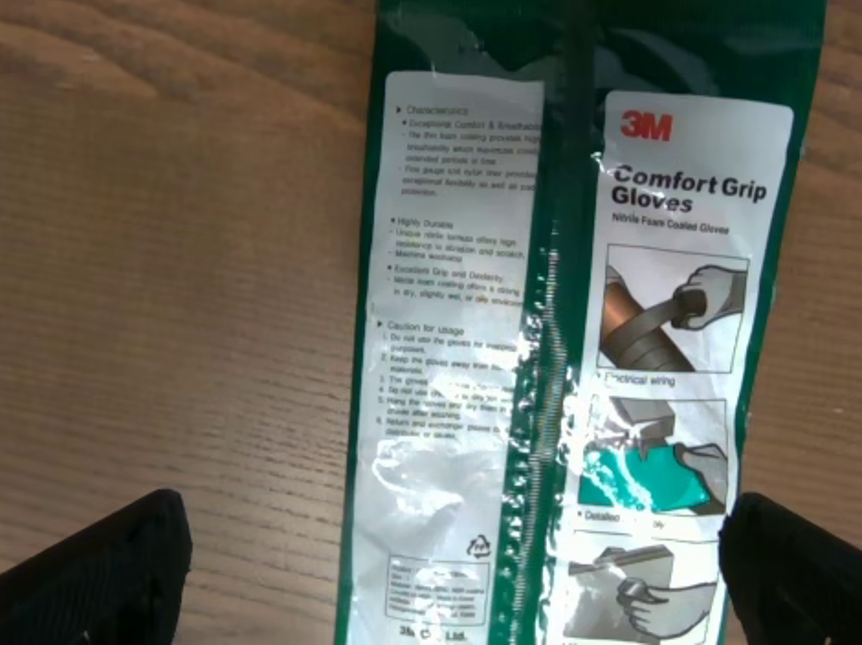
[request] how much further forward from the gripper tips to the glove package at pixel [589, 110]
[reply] Approx. 11.9 cm.
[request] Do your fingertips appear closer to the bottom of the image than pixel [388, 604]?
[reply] No.
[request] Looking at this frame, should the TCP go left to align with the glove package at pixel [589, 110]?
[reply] No.
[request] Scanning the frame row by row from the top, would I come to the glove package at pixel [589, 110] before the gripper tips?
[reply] Yes.
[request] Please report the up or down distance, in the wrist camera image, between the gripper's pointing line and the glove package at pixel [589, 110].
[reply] Up by 4.9 cm.
